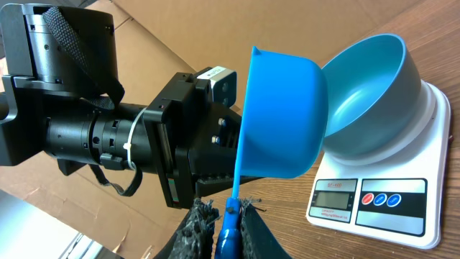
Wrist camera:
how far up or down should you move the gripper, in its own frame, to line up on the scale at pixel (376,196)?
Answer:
down 4.1 inches
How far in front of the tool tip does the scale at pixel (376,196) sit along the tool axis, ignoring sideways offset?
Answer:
roughly 5.2 inches
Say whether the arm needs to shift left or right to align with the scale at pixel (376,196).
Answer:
right
